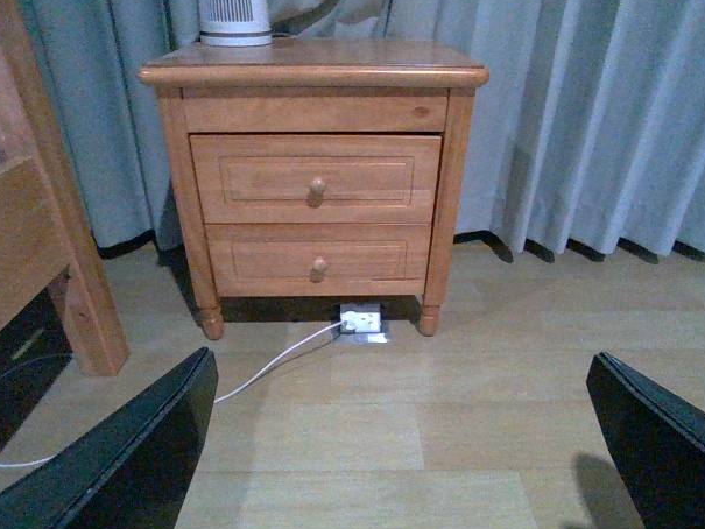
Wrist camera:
I'd like the distance from the camera to the spot at x=9, y=104. Measure in inches. 21.5 in
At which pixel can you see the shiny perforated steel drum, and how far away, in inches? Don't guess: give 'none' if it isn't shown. none
Give a pixel on the floor, and its distance along the optical axis in inches. Don't guess: give 'none' if it isn't shown. x=510, y=336, 35.1 in
Give the depth of the nightstand at x=314, y=183 relative to the camera. Measure in inches. Don't guess: give 'none' if it isn't shown. 27.2 in
The spot at x=543, y=443 — depth? Measure in inches. 26.7 in
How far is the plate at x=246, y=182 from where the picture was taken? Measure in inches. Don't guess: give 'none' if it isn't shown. none
